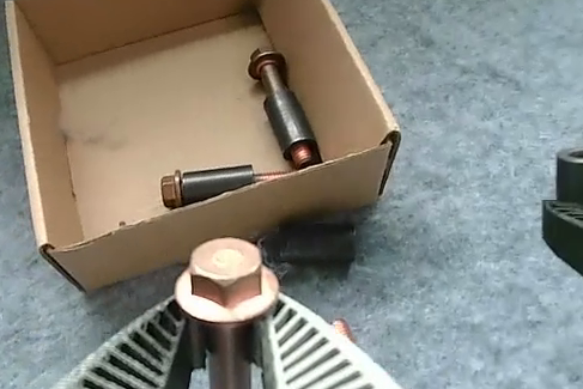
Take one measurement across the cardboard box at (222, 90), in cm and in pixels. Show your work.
Actual size ≈ 15.1 cm
Edges: (24, 151), (356, 49)
Size in pixels = √((356 − 24)² + (151 − 49)²) = 347 px
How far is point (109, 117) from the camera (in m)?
0.301
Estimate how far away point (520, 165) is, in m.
0.264
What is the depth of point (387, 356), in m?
0.227
